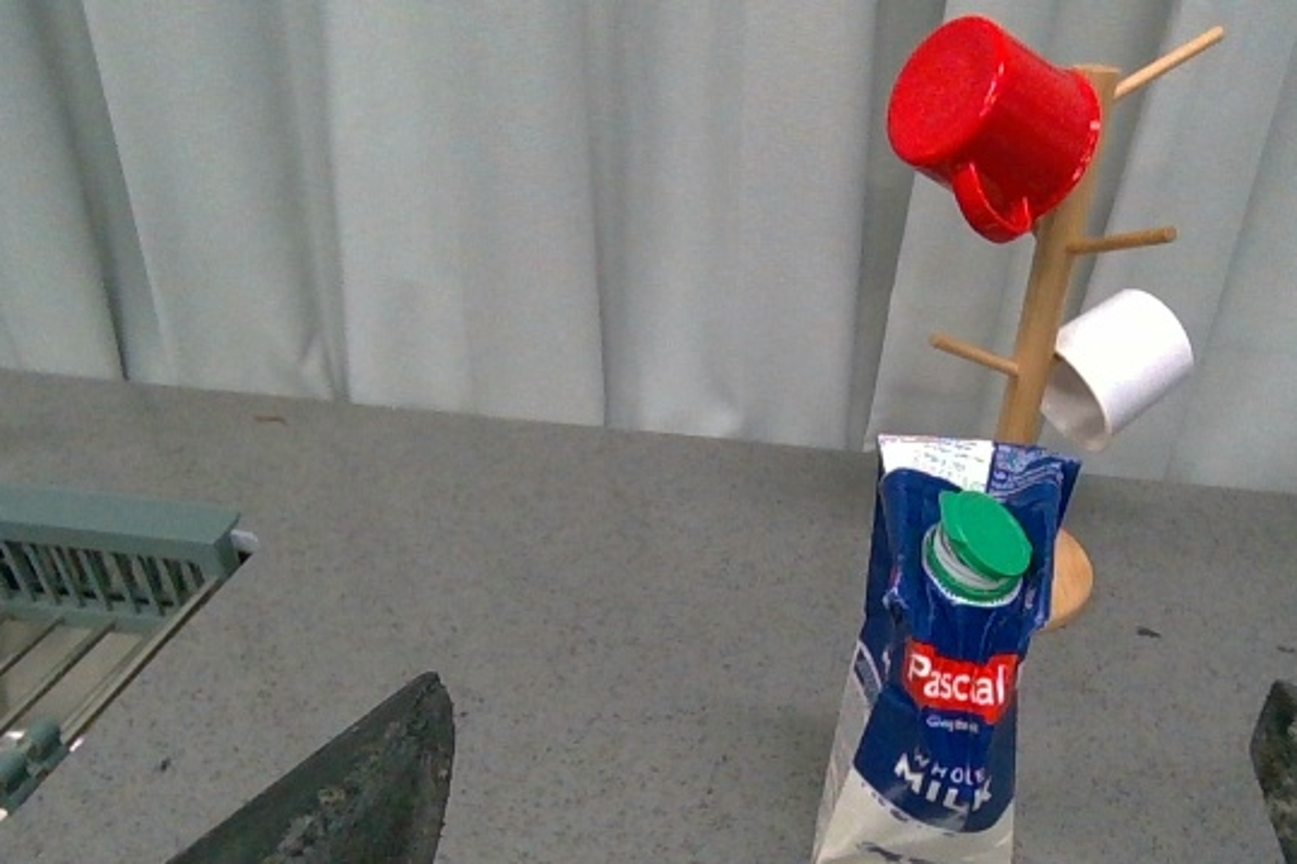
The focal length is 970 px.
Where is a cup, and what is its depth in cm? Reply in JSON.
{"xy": [1124, 352], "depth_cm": 51.6}
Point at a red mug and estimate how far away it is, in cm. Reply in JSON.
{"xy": [1002, 123], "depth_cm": 39.8}
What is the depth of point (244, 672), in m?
0.496
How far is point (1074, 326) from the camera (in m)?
0.530
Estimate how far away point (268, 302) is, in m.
0.709
